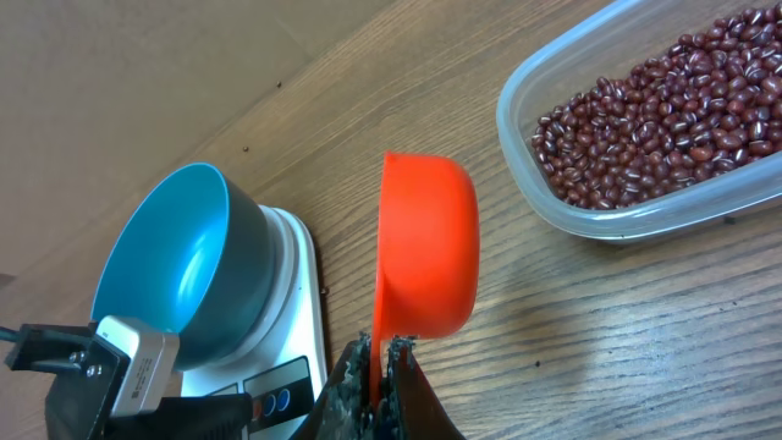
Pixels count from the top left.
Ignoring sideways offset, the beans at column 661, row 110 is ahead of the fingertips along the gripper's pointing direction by 5.1 inches.
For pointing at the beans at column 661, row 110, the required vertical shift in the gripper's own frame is up.
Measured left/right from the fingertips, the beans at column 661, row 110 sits 5.3 inches to the right.
